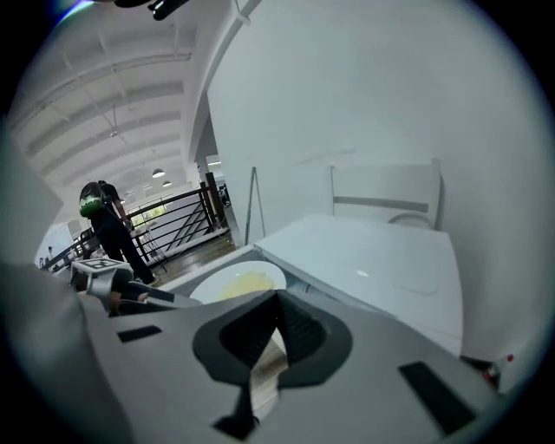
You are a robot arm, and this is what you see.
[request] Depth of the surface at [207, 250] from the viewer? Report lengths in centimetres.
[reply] 205.3
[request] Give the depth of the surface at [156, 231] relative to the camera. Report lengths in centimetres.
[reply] 187.3
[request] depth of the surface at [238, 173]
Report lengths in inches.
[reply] 42.2
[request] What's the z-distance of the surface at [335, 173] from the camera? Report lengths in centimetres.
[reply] 42.9
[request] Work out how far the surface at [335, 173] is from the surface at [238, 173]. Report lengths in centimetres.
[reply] 88.6
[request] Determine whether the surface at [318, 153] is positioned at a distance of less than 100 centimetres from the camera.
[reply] yes
